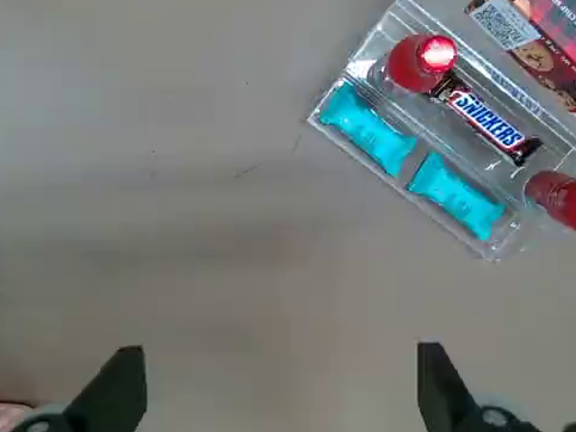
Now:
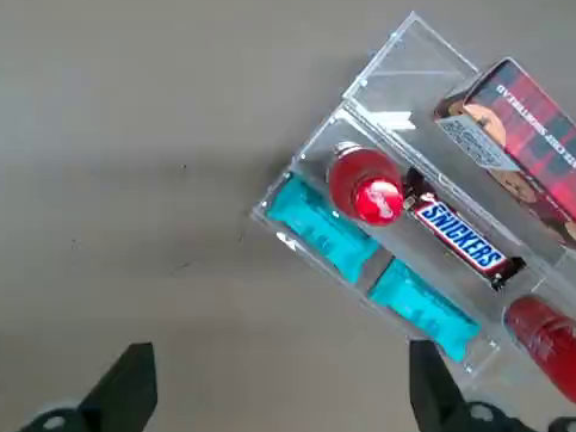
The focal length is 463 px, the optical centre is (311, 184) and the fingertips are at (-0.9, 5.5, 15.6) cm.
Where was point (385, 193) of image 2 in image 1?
[441, 57]
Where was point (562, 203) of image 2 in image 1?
[574, 59]
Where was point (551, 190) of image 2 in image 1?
[566, 49]
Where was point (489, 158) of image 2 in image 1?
[515, 35]
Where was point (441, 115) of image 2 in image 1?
[476, 5]
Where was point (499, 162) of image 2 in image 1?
[523, 36]
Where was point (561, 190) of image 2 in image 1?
[573, 49]
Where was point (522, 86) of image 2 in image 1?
out of view
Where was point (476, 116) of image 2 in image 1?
out of view
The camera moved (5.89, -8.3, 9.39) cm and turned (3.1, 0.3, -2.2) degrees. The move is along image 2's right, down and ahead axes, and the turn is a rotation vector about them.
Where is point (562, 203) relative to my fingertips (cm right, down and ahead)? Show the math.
Same point in image 1: (574, 59)
Lens distortion: small
Corrected for the turn = (574, 59) rotated by (-3.1, -0.3, 2.2) degrees = (572, 96)
Disparity in y = 96 - 203 = -107 px
Pixels from centre = 96 - 184 = -88 px
Depth = (focal length * move down - pixels from centre * move ahead) / disparity = (463 * (-8.3) - (-88) * 9.39) / (-107) = (-3842.9 - (-826.32)) / (-107) = -3016.58 / (-107) = 28.2 cm
Right of the camera = (x - centre x) * depth / focal length = (562 - 311) * 28.2 / 463 = 15.3 cm
Down from the camera = (y - centre y) * depth / focal length = (203 - 184) * 28.2 / 463 = 1.2 cm
Offset = (right, down, depth) - fingertips = (15.3, 1.2, 28.2) - (-0.9, 5.5, 15.6) = (16.2, -4.3, 12.6) cm
Between the fingers? no
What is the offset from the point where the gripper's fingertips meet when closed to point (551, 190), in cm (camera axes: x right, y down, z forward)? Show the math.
Same point in image 1: (566, 49)
Lens distortion: small
Corrected for the turn = (566, 49) rotated by (-3.1, -0.3, 2.2) degrees = (564, 86)
Disparity in y = 86 - 190 = -104 px
Pixels from centre = 86 - 184 = -98 px
Depth = (focal length * move down - pixels from centre * move ahead) / disparity = (463 * (-8.3) - (-98) * 9.39) / (-104) = (-3842.9 - (-920.22)) / (-104) = -2922.68 / (-104) = 28.1 cm
Right of the camera = (x - centre x) * depth / focal length = (551 - 311) * 28.1 / 463 = 14.6 cm
Down from the camera = (y - centre y) * depth / focal length = (190 - 184) * 28.1 / 463 = 0.4 cm
Offset = (right, down, depth) - fingertips = (14.6, 0.4, 28.1) - (-0.9, 5.5, 15.6) = (15.5, -5.1, 12.5) cm
Between the fingers? no
